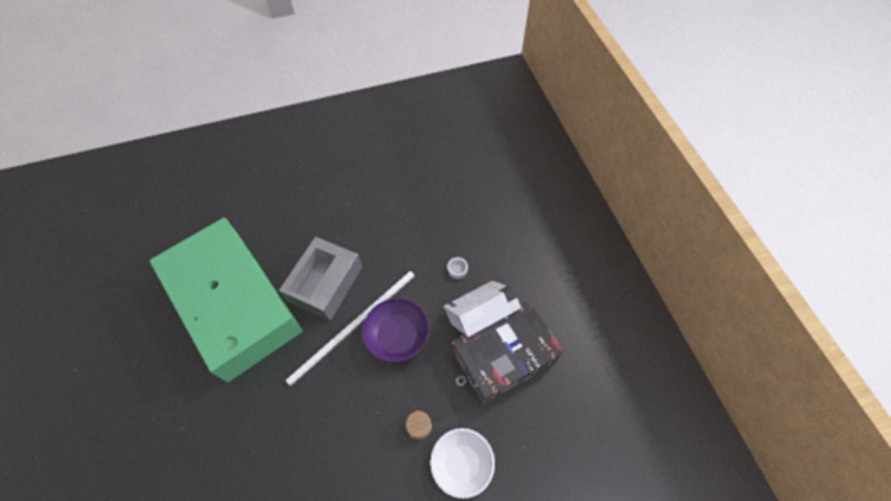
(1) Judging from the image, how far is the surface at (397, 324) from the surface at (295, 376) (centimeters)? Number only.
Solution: 16.4
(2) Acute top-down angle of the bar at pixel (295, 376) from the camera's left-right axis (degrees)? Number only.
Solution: 45
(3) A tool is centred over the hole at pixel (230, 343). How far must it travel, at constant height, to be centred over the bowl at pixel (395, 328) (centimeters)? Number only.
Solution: 22.9
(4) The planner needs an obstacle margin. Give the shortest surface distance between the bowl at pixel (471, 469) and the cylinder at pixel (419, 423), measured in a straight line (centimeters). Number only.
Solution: 1.7
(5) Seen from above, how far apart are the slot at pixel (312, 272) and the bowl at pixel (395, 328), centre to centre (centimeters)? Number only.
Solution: 15.7
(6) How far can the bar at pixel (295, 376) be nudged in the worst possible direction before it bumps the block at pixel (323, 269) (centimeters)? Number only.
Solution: 2.9
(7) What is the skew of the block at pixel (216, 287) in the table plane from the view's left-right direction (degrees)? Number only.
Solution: 52
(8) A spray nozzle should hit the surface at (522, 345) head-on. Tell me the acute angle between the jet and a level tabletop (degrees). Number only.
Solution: 90
